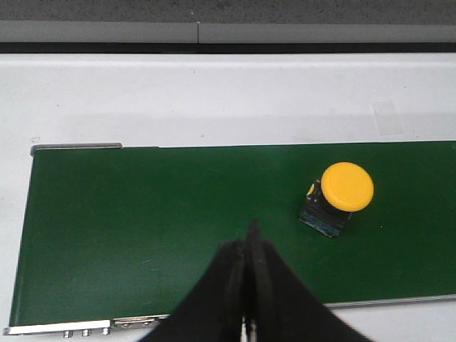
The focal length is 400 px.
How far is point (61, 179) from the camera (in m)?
0.350
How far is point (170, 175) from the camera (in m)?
0.361
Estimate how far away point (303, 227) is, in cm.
35.2
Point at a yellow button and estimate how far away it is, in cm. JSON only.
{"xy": [347, 185], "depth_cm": 29.8}
